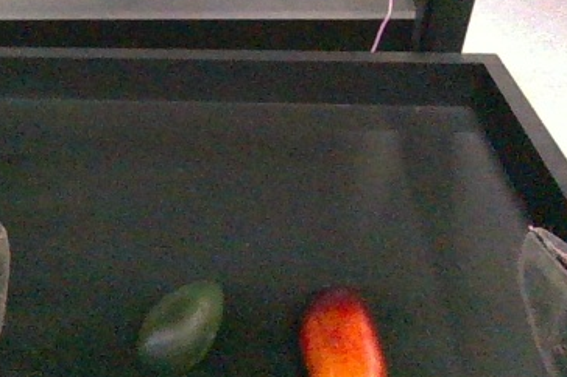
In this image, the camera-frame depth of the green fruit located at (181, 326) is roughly 50.3 centimetres.
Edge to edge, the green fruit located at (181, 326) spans 5.9 centimetres.
